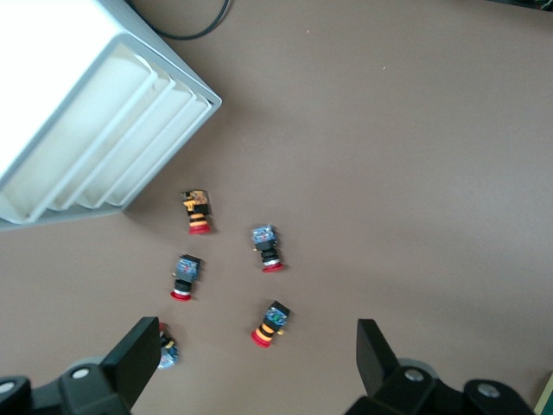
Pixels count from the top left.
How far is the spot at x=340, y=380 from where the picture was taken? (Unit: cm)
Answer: 59.1
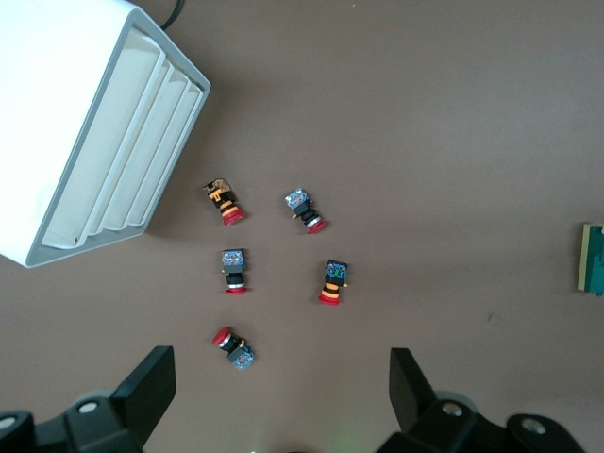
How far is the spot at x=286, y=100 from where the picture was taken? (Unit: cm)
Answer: 62.3
